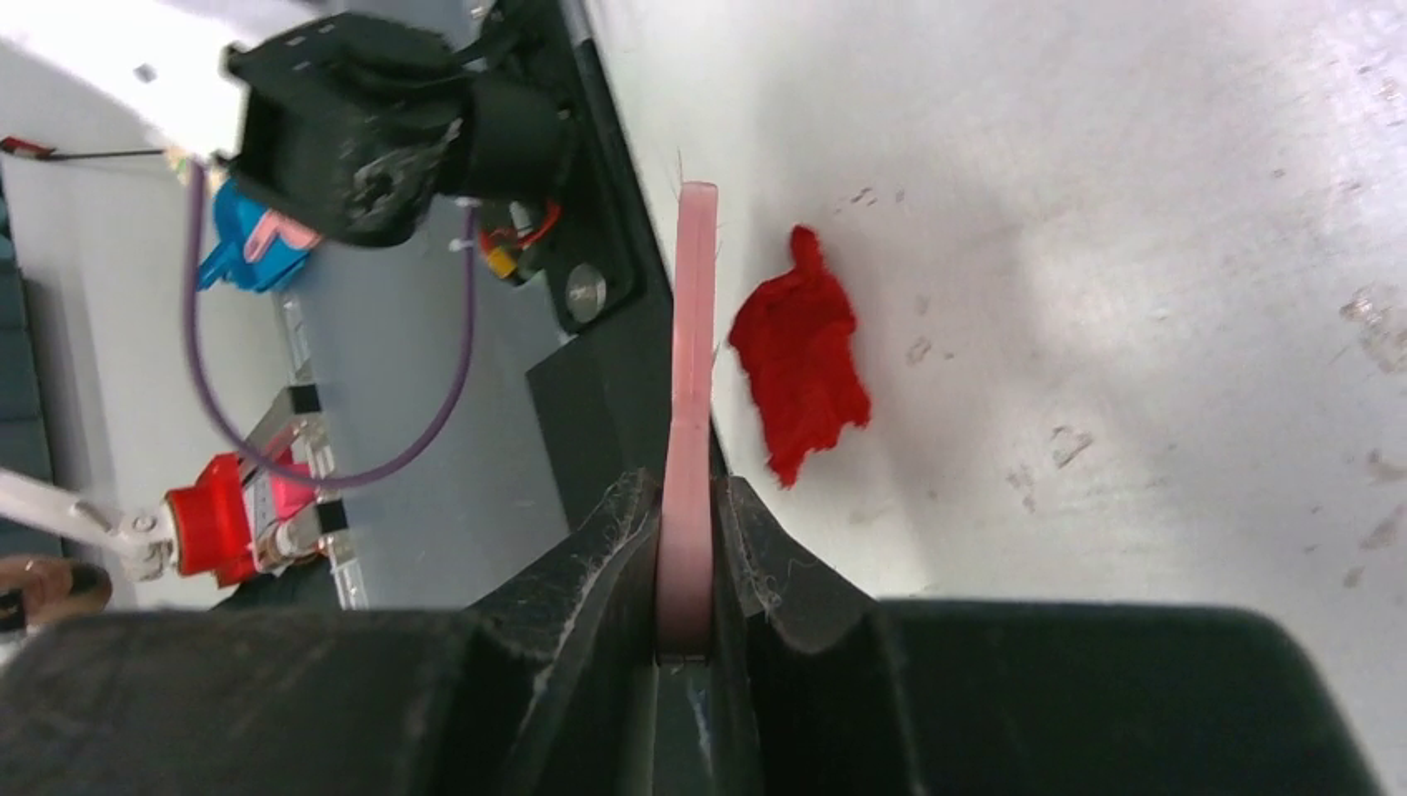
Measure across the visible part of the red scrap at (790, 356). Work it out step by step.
Real size ≈ 4.5 cm
Endpoints: (747, 371), (850, 337)
Size in pixels = √((850 - 747)² + (371 - 337)²) = 108 px
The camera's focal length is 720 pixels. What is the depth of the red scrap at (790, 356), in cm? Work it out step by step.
Depth = focal length · real size / size in pixels = 720 · 4.5 / 108 = 30.0 cm
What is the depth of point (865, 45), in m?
0.26
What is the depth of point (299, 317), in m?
0.75
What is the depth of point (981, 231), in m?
0.24
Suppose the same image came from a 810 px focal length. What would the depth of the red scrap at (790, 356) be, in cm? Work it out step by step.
Depth = focal length · real size / size in pixels = 810 · 4.5 / 108 = 33.8 cm
